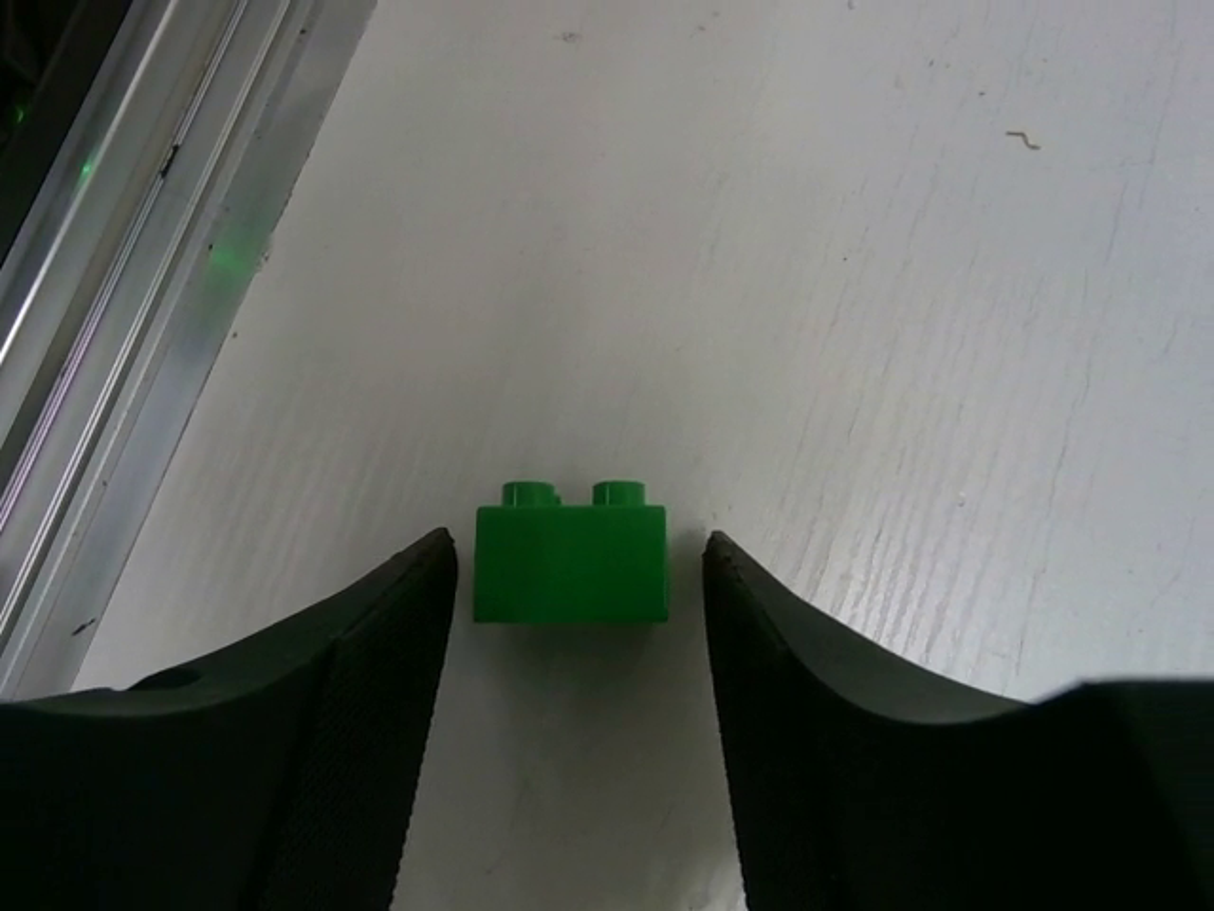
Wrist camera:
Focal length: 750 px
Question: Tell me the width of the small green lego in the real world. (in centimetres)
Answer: ~2 cm

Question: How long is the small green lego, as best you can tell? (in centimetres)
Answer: ~3 cm

